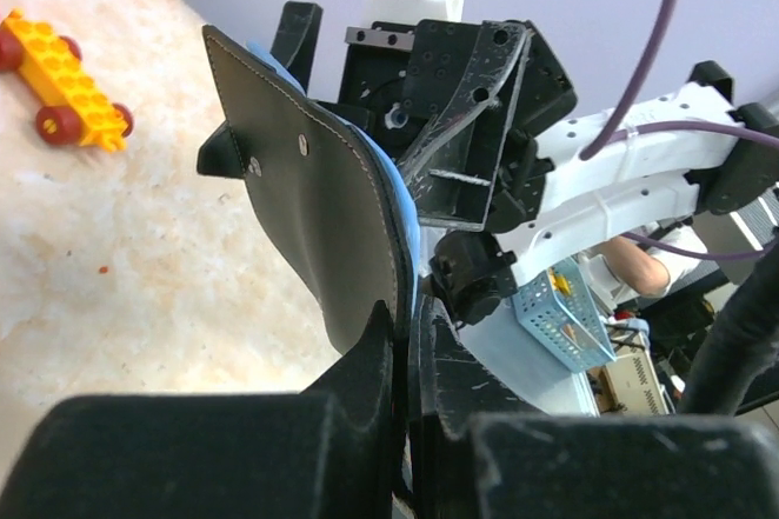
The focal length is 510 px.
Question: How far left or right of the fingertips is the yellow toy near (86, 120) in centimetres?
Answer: left 23.0 centimetres

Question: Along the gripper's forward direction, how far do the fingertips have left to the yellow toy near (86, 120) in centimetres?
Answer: around 21.3 centimetres

